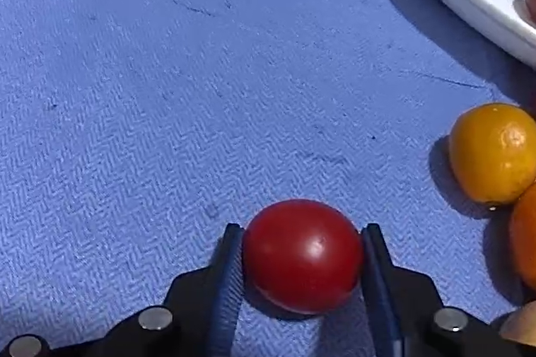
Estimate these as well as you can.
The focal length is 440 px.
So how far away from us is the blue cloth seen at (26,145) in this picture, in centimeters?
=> 13.2 centimeters.
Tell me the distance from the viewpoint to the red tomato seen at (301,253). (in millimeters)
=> 101 millimeters.
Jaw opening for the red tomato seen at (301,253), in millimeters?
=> 30 millimeters.
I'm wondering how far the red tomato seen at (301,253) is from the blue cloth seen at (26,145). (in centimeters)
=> 10.5 centimeters.
